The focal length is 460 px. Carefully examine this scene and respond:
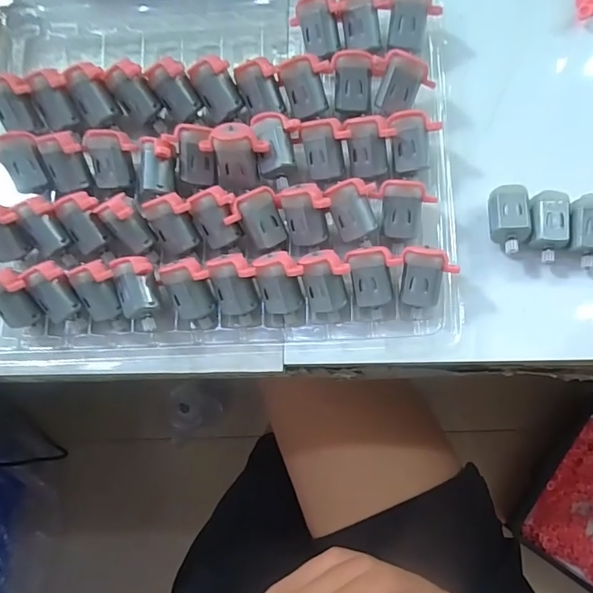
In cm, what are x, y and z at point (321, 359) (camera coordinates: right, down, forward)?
(1.4, 3.4, 23.7)

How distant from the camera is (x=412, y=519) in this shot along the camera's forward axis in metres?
0.39

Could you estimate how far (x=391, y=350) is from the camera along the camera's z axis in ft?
0.76

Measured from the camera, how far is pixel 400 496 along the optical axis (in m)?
0.34

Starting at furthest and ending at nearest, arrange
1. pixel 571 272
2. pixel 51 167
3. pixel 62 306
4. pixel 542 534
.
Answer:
1. pixel 542 534
2. pixel 51 167
3. pixel 62 306
4. pixel 571 272

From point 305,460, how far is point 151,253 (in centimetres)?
21.0

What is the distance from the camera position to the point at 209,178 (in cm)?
26.3

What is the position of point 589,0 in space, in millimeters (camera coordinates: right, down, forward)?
(163, -160, 266)

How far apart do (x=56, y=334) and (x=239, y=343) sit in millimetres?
95

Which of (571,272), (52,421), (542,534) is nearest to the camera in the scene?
(571,272)

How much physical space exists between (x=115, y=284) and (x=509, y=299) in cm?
19.7

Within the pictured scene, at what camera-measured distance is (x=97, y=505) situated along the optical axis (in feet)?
3.62

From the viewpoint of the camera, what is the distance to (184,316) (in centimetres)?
24.1

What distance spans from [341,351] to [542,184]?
133 mm

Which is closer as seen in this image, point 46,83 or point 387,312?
point 387,312

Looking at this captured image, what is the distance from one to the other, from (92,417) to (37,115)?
3.015 feet

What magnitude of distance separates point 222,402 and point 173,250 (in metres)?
0.79

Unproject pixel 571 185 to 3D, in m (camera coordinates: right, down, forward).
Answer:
(0.139, -0.055, 0.230)

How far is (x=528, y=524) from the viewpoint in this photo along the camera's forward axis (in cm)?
82.7

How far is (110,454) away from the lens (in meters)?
1.12

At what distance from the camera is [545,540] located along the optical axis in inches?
32.13

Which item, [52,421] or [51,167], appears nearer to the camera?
[51,167]

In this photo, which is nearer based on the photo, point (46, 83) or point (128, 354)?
point (128, 354)
